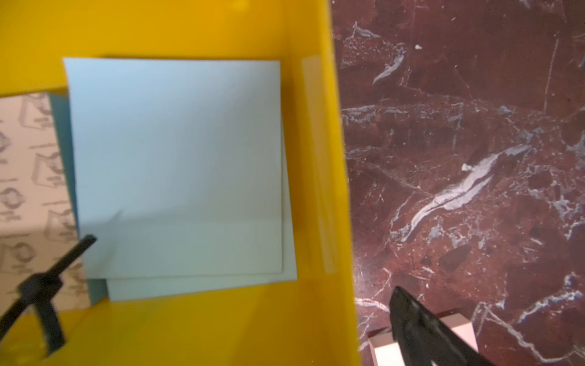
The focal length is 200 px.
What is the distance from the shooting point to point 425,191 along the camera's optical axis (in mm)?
169

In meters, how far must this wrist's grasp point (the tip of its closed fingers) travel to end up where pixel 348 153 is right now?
0.113

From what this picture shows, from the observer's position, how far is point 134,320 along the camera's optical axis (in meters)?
0.117

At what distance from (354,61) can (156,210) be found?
7.13 inches

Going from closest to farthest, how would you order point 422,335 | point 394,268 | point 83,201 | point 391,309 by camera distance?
point 422,335, point 391,309, point 83,201, point 394,268

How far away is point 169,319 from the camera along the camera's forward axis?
8.1 centimetres

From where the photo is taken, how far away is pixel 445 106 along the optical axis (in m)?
0.171

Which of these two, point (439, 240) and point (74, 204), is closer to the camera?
point (74, 204)

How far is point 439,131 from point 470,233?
82mm

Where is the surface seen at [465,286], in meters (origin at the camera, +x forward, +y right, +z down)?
(0.168, 0.146, 0.081)

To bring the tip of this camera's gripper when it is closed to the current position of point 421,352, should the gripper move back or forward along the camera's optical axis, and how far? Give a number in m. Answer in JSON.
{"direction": "back", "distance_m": 0.017}

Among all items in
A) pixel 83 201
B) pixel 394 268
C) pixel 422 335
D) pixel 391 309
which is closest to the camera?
pixel 422 335

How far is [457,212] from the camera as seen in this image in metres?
0.169

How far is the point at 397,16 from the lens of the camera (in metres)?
0.172

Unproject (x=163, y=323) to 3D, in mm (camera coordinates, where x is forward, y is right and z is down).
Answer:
(77, -47, 50)

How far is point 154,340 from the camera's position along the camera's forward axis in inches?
2.84

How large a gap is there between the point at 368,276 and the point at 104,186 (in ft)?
0.646

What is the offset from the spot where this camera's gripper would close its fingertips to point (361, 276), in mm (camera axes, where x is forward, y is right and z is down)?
(71, 59, 22)

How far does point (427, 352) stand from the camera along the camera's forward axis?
0.073 meters

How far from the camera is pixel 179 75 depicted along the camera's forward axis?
0.415ft

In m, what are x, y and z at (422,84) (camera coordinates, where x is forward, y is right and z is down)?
(0.171, 0.113, -0.074)

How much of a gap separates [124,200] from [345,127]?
16.4 centimetres

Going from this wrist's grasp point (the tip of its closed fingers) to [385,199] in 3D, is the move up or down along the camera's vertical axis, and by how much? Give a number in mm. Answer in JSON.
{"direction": "up", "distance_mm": 36}

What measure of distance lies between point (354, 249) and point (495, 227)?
119 millimetres

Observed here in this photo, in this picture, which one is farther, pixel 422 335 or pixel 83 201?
pixel 83 201

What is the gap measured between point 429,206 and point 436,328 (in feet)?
0.404

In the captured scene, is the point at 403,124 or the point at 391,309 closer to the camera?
the point at 391,309
